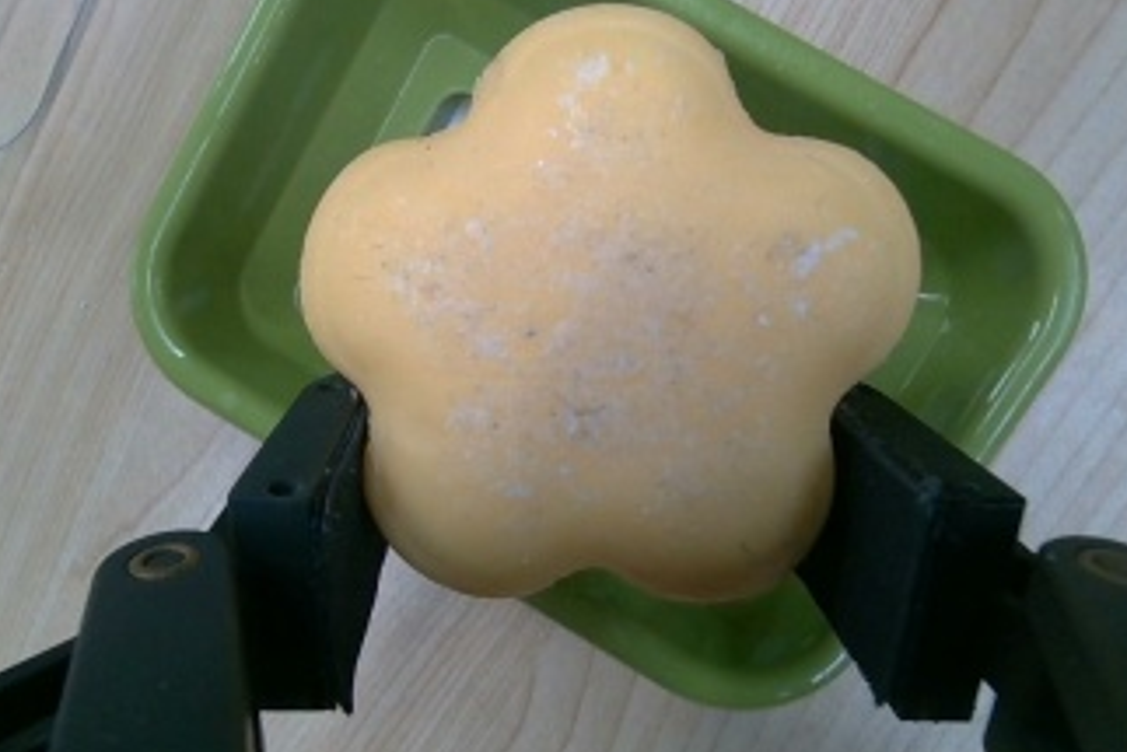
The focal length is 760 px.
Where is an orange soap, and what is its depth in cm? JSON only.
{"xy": [610, 299], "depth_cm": 6.3}
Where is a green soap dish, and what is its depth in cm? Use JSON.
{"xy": [992, 218], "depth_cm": 10.8}
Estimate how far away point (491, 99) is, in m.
0.066
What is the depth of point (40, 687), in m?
0.064
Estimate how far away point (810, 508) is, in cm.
7.0
